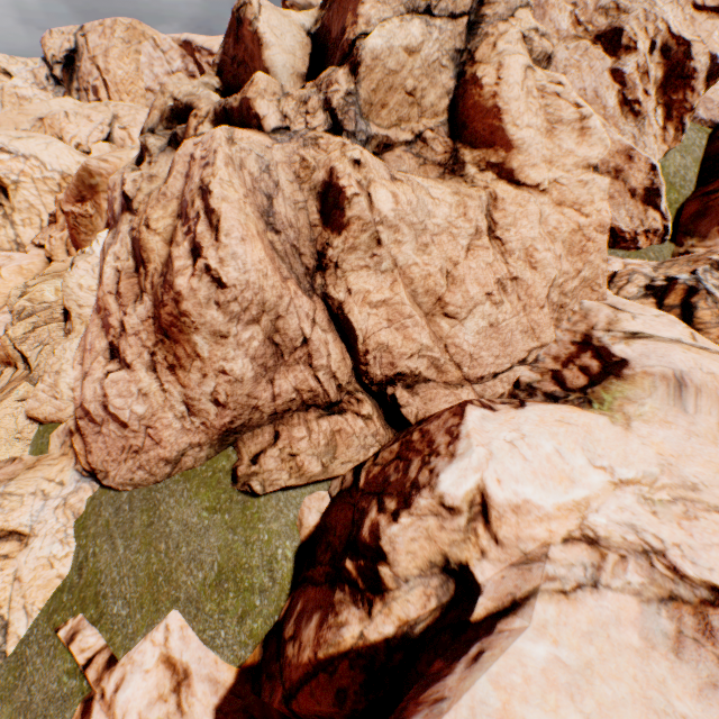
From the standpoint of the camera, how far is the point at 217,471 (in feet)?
24.3

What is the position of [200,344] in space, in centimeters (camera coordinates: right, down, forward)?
(-290, -28, 656)

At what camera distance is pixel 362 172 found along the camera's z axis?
22.9ft

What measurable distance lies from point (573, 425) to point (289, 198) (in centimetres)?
655

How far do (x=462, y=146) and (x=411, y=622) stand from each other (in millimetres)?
8699

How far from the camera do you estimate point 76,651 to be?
21.2 feet

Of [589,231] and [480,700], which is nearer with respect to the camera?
[480,700]

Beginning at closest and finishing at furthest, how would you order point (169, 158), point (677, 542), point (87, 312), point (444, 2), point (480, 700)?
point (480, 700) < point (677, 542) < point (444, 2) < point (169, 158) < point (87, 312)

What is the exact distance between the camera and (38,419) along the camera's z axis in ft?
31.4

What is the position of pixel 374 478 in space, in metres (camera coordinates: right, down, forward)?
(0.26, 2.05, 6.22)

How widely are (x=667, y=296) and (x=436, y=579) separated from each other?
734cm

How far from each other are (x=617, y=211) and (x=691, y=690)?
9393 mm

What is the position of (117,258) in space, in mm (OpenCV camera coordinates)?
(-5353, -2223, 7949)

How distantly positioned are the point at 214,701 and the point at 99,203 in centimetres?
1331

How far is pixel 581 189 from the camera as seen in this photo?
7.23 m

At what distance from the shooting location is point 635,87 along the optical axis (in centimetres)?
899

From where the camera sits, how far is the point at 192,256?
6328mm

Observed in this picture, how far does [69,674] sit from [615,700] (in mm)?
8607

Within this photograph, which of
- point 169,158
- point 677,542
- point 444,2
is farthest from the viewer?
point 169,158

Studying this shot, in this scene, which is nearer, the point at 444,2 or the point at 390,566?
the point at 390,566

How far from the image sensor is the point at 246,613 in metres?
6.16

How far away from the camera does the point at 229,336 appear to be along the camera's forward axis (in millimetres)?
6449

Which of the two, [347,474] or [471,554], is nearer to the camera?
[471,554]
